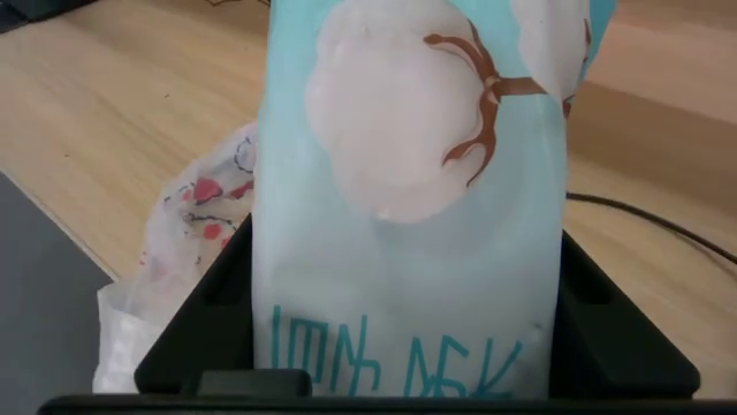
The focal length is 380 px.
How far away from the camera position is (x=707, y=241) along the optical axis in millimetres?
336

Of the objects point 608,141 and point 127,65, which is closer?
point 608,141

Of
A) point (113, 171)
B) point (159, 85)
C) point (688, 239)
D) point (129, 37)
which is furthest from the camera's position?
point (129, 37)

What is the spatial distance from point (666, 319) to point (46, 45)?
91.3cm

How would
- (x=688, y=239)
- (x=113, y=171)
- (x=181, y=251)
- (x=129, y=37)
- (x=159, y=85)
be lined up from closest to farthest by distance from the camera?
(x=181, y=251), (x=688, y=239), (x=113, y=171), (x=159, y=85), (x=129, y=37)

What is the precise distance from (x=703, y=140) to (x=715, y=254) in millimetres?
161

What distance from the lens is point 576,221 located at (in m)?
0.355

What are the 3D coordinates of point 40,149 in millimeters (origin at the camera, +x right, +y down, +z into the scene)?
(-382, -69, 438)

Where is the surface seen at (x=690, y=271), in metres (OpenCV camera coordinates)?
(0.278, 0.055, 0.321)

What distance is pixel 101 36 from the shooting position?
2.101 feet

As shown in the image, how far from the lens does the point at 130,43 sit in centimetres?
61.5

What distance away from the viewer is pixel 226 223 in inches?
13.64

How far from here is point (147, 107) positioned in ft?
1.594

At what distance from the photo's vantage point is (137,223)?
35.8 cm

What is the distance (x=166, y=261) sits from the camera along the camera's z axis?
25.5cm

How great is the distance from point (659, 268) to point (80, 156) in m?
0.601

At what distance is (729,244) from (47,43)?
0.963 m

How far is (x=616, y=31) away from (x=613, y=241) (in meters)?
0.264

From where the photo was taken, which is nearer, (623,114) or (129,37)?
(623,114)

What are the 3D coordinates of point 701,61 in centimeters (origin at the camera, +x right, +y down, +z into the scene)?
(36.2, -15.8, 40.4)

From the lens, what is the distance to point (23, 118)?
481mm

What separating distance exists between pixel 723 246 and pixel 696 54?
0.704 ft

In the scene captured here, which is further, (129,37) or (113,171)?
(129,37)
